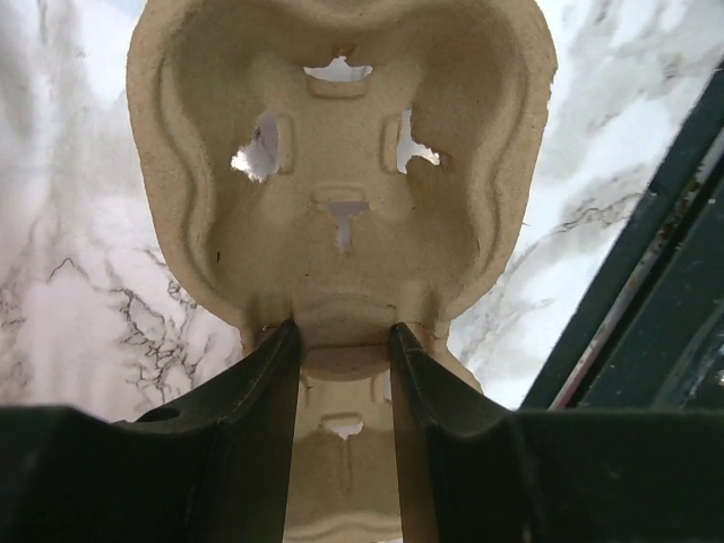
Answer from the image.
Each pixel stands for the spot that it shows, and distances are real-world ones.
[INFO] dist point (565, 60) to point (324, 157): 12 cm
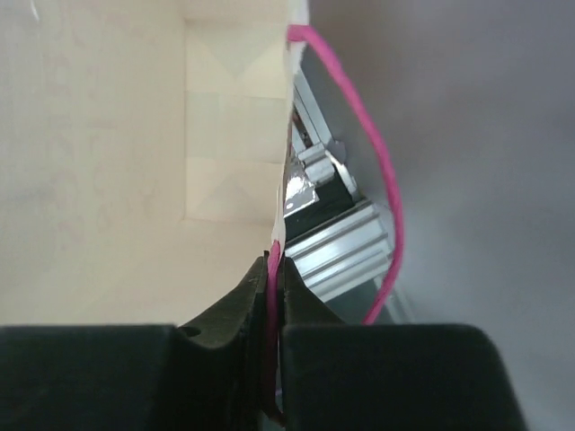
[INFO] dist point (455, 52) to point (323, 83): 20 cm
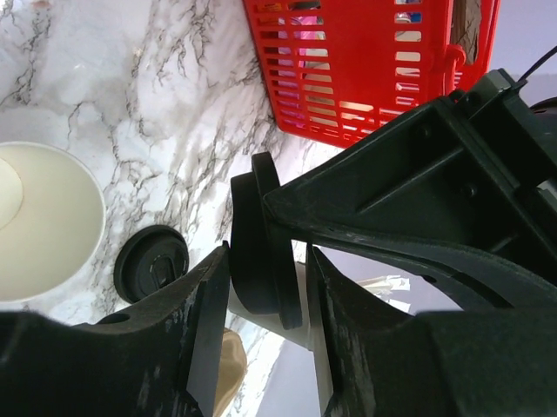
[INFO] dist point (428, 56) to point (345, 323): 30 cm
